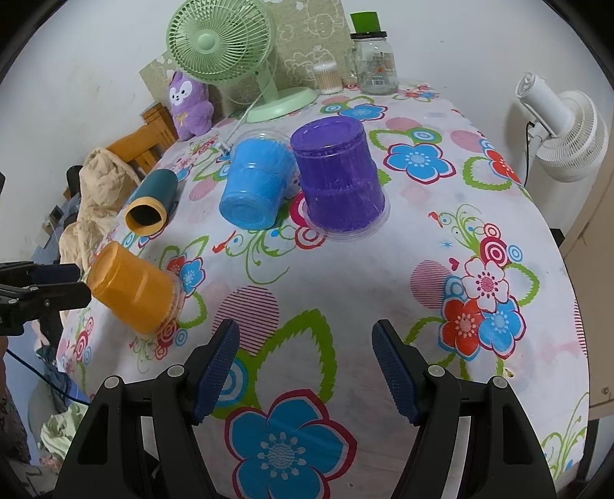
[INFO] the point at (252, 170) depth: 0.194 m
[INFO] sensor-to-point at (251, 120) distance: 0.441 m
[INFO] depth to the point at (459, 437): 0.087 m
